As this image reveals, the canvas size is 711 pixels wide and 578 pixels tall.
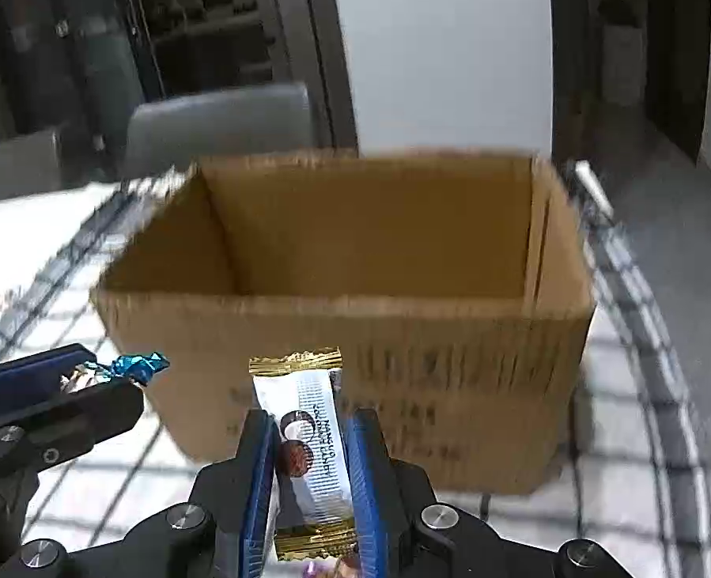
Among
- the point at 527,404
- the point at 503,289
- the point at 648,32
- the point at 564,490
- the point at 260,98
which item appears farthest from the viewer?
the point at 648,32

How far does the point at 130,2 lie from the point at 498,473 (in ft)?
5.742

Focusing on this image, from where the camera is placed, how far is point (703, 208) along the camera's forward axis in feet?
6.049

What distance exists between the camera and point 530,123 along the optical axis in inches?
52.21

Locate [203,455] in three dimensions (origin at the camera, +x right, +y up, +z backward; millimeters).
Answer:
(-99, -111, -300)

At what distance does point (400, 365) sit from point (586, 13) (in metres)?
3.724

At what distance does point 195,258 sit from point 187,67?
3549 millimetres

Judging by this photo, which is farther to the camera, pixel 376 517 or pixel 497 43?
pixel 497 43

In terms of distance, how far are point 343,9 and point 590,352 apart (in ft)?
3.995

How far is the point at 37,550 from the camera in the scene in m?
0.061

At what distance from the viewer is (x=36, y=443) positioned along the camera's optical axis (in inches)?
4.14

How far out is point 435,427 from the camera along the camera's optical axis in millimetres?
225

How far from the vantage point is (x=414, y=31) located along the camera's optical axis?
121.7 cm

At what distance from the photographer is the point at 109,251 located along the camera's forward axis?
0.574 meters

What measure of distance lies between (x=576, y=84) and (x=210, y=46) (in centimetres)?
263.8

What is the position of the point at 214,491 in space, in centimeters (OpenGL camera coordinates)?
(-2.7, -4.0, -8.8)

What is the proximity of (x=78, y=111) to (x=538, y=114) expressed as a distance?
1.706m

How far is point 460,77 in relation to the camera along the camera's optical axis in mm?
1282

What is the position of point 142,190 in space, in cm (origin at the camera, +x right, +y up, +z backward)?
(-34.0, 16.1, -72.2)

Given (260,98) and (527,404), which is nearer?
(527,404)

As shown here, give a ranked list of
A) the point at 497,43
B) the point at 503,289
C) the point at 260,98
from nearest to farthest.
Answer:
the point at 503,289 → the point at 260,98 → the point at 497,43

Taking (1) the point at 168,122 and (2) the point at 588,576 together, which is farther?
(1) the point at 168,122

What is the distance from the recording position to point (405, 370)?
0.661 feet
